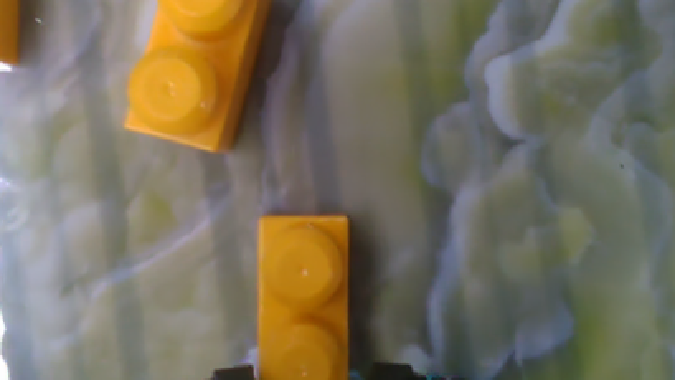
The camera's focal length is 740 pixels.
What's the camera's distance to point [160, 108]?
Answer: 8.5 inches or so.
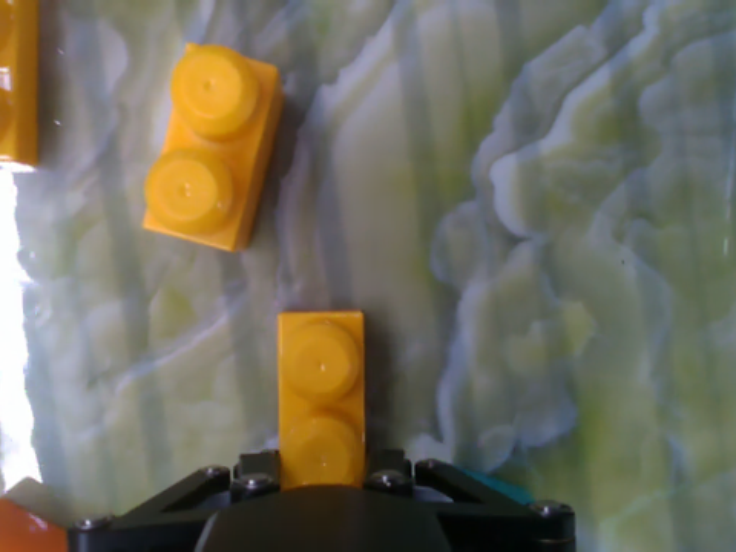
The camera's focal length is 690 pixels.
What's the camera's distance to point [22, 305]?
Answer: 10.2 inches or so.
